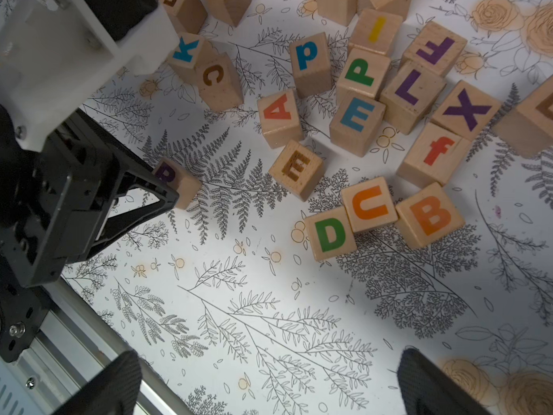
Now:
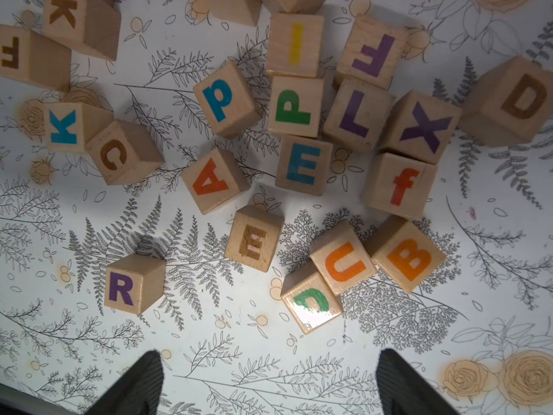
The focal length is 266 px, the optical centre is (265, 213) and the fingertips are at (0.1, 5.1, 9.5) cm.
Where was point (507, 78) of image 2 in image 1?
[544, 87]
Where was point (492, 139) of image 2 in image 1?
[525, 144]
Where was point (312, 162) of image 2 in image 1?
[365, 115]
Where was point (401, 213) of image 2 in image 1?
[431, 172]
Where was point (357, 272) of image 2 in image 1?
[379, 214]
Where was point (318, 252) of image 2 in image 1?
[349, 188]
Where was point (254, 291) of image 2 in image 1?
[278, 227]
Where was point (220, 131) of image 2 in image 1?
[299, 77]
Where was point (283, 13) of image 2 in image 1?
[372, 9]
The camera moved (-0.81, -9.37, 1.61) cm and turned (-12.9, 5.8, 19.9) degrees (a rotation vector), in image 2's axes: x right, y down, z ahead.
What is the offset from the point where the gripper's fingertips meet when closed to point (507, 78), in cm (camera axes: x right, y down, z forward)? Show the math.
Match in image 1: (544, 87)
Lens distortion: small
With the camera's turn undone = (544, 87) rotated by (12.9, -5.8, -19.9) degrees = (464, -76)
Disparity in y = -76 − 78 = -154 px
Pixels from centre = -76 − 213 = -289 px
Depth = (focal length × move down − pixels from centre × move ahead) / disparity = (266 × (-9.37) − (-289) × 1.61) / (-154) = (-2492.42 − (-465.29)) / (-154) = -2027.13 / (-154) = 13.2 cm
Right of the camera ≈ 12.0 cm
Down from the camera ≈ -6.2 cm
Offset = (right, down, depth) − fingertips = (12.0, -6.2, 13.2) − (0.1, 5.1, 9.5) = (11.9, -11.3, 3.7) cm
Between the fingers? no
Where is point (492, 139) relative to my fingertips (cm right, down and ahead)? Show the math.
Match in image 1: (525, 144)
Lens distortion: small
With the camera's turn undone = (525, 144) rotated by (12.9, -5.8, -19.9) degrees = (456, -1)
Disparity in y = -1 − 139 = -140 px
Pixels from centre = -1 − 213 = -214 px
Depth = (focal length × move down − pixels from centre × move ahead) / disparity = (266 × (-9.37) − (-214) × 1.61) / (-140) = (-2492.42 − (-344.54)) / (-140) = -2147.88 / (-140) = 15.3 cm
Right of the camera ≈ 13.0 cm
Down from the camera ≈ -3.9 cm
Offset = (right, down, depth) − fingertips = (13.0, -3.9, 15.3) − (0.1, 5.1, 9.5) = (12.9, -9.0, 5.8) cm
Between the fingers? no
